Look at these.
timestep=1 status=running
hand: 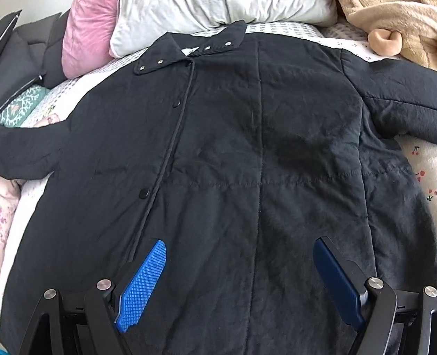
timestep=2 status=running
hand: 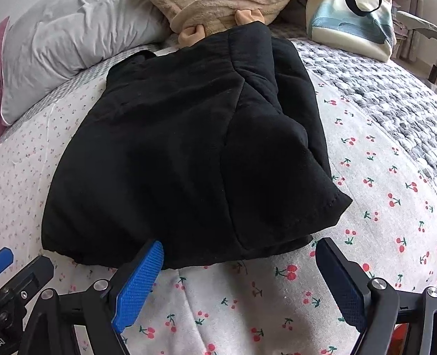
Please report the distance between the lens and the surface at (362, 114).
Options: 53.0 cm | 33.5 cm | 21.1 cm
21.1 cm

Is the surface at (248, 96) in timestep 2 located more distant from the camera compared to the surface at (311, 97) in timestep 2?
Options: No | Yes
No

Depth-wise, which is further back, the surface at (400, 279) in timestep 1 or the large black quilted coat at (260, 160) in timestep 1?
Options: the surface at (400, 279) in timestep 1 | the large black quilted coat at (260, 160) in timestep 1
the large black quilted coat at (260, 160) in timestep 1

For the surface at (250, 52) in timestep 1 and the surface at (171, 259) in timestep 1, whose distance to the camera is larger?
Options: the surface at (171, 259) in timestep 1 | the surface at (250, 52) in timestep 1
the surface at (250, 52) in timestep 1

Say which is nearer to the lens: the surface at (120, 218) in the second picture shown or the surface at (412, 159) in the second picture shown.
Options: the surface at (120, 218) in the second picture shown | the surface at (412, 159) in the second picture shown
the surface at (120, 218) in the second picture shown

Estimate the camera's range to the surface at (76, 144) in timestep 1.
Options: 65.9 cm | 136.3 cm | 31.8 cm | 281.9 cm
31.8 cm

